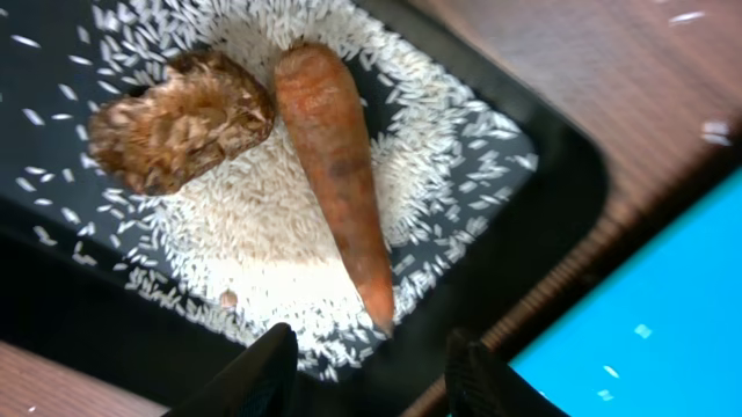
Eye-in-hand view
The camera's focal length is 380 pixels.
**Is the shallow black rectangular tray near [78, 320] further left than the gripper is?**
yep

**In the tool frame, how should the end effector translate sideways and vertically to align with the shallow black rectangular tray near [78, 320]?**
It's 0.131 m left and 0.046 m down in the gripper's frame.

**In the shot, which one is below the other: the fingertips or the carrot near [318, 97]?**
The fingertips appear below the carrot near [318, 97] in the shot.

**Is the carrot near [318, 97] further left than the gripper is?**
yep

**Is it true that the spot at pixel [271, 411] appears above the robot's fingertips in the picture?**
Nope.

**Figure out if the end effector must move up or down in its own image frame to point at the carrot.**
The gripper should go up.

